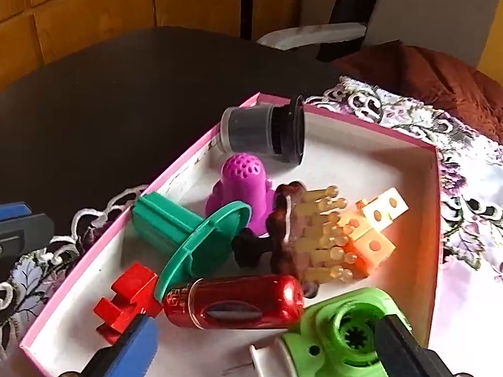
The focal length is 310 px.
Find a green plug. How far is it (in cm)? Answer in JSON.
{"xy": [327, 360], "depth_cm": 11.9}
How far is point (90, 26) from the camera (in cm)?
61.7
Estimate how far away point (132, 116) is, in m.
0.319
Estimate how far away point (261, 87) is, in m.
0.369
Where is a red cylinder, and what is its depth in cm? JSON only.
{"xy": [263, 300], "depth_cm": 12.7}
